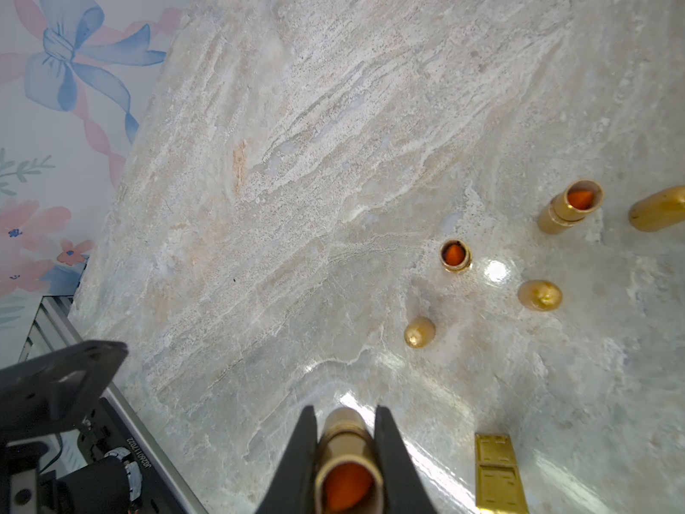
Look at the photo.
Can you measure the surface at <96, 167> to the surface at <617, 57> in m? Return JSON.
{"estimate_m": 0.605}
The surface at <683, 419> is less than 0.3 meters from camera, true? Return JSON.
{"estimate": true}
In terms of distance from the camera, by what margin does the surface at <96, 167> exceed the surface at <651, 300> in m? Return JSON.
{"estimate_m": 0.269}
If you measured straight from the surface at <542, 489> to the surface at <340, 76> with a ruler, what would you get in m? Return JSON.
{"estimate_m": 0.344}
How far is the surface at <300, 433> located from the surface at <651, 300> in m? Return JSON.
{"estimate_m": 0.220}
